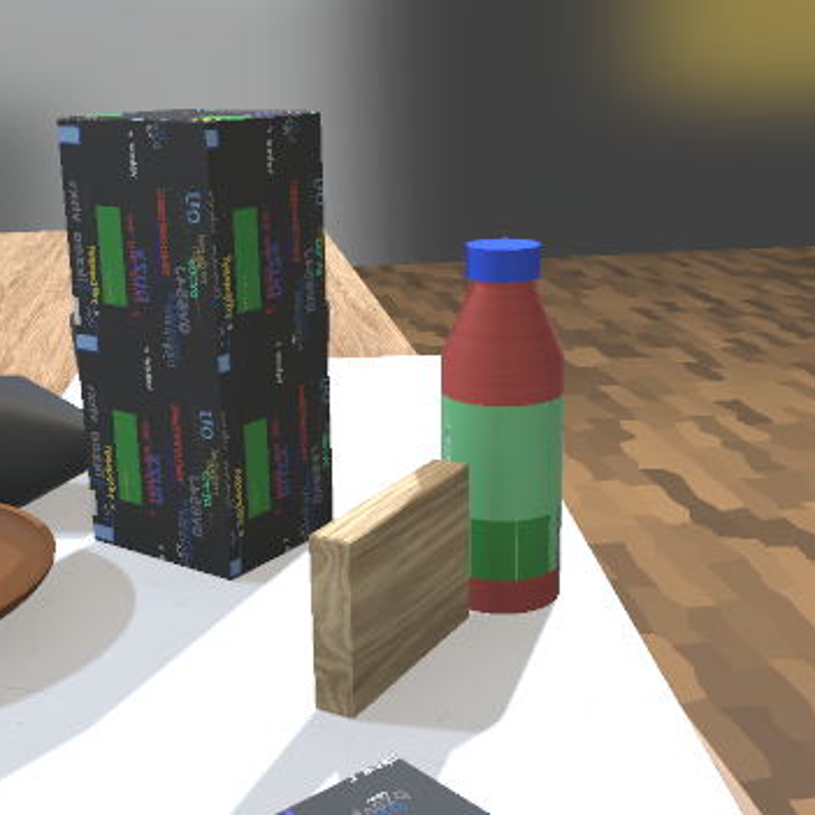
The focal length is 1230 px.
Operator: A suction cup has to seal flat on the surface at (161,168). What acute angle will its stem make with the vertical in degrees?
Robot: 90
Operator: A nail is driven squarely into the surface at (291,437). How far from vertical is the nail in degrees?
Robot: 90
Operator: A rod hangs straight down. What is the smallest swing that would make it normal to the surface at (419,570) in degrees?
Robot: 90
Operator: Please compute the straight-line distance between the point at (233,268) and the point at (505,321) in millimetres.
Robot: 119
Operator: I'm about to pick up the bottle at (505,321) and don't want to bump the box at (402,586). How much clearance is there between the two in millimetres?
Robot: 7
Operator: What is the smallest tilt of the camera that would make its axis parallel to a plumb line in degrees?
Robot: 74
